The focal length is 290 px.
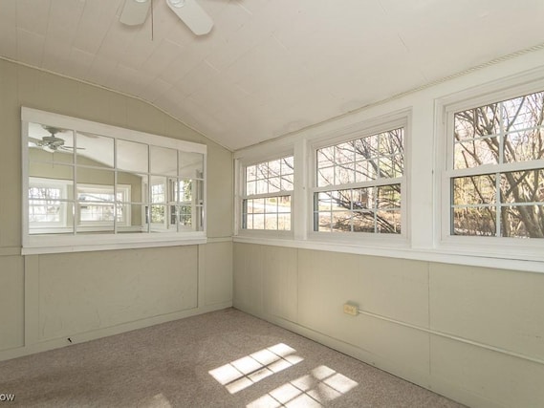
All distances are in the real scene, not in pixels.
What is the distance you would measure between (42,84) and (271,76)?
2.13 metres

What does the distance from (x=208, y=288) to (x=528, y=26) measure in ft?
12.2

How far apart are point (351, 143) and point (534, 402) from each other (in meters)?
2.15

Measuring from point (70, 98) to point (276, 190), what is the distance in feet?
7.60

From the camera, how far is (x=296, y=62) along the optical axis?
2.25m

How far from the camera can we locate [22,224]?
98.5 inches

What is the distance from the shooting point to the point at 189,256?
358 centimetres

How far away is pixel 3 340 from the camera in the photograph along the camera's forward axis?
95.4 inches

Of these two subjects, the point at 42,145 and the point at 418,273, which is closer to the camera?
the point at 418,273

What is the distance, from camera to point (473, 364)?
189 cm

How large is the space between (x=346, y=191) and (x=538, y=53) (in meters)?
1.55

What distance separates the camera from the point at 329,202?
291 centimetres

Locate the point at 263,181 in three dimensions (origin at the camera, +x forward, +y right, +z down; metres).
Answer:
(3.69, -0.11, -0.30)

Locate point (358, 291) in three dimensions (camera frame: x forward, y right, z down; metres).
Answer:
(2.52, 0.75, 0.77)

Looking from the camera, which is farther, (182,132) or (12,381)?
(182,132)

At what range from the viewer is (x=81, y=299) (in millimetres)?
2800

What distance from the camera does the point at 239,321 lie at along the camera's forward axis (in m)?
3.38

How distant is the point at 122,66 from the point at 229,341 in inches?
111

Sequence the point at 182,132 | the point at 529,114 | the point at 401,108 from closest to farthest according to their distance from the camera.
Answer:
1. the point at 529,114
2. the point at 401,108
3. the point at 182,132

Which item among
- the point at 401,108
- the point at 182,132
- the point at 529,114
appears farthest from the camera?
the point at 182,132

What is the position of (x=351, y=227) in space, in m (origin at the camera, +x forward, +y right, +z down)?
(2.71, 0.74, 0.22)

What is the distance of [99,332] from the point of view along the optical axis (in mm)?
2886

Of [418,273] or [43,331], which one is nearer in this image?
[418,273]
